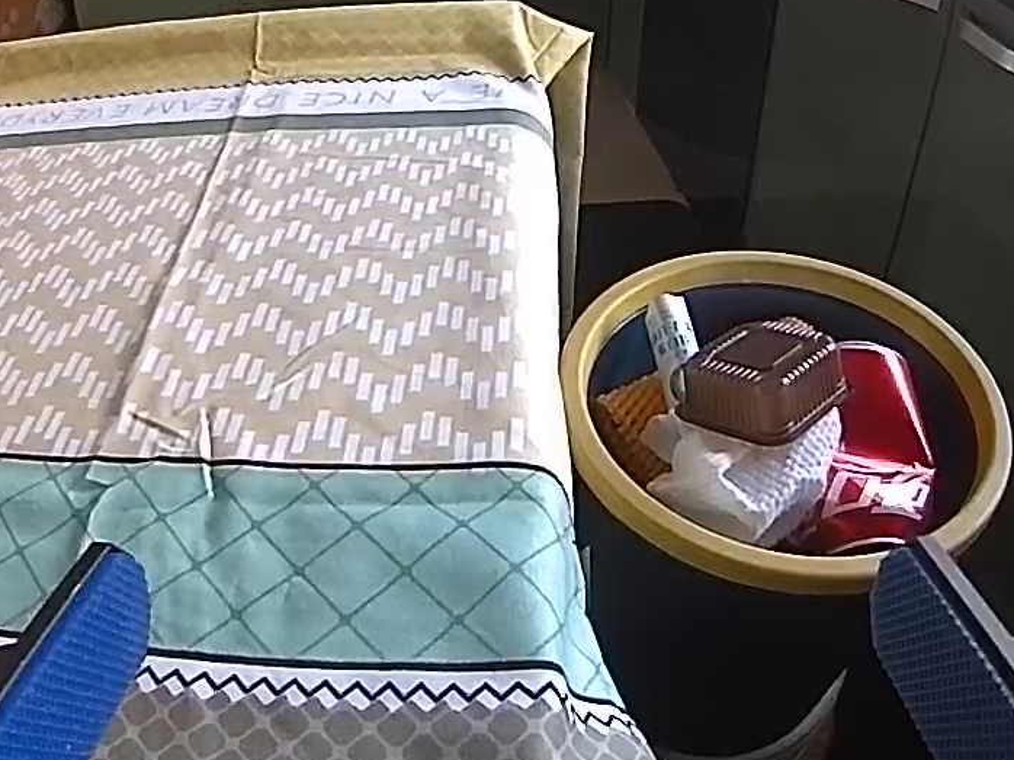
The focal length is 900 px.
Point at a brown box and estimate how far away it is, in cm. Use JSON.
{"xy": [766, 380], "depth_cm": 37.6}
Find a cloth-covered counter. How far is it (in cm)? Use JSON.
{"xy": [157, 311], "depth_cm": 39.6}
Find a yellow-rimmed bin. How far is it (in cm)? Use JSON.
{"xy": [978, 398], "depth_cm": 41.4}
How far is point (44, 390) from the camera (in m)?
0.355
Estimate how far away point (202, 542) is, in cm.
29.7
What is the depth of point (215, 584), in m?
0.283
